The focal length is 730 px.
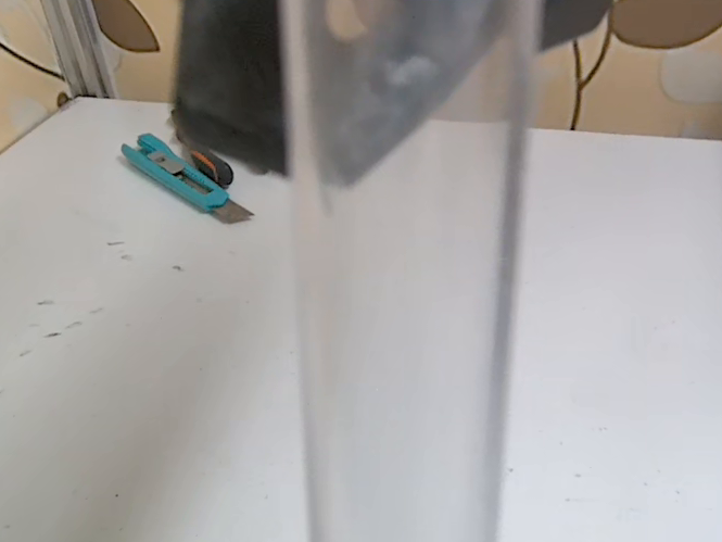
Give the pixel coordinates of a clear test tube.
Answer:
(413,301)

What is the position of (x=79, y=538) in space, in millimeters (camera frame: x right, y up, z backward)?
(-136, -122, -366)

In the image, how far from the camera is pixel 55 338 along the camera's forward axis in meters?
0.487

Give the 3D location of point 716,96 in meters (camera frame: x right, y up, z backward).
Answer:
(0.319, 0.146, -0.633)

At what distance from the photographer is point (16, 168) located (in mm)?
677

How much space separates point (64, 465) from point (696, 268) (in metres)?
0.400

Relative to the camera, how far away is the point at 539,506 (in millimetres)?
349

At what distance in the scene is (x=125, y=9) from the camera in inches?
31.05

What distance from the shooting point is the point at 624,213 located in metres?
0.527

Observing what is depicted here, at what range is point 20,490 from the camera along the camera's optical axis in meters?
0.394

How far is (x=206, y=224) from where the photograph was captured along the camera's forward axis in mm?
571

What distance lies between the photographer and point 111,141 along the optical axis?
0.698 m
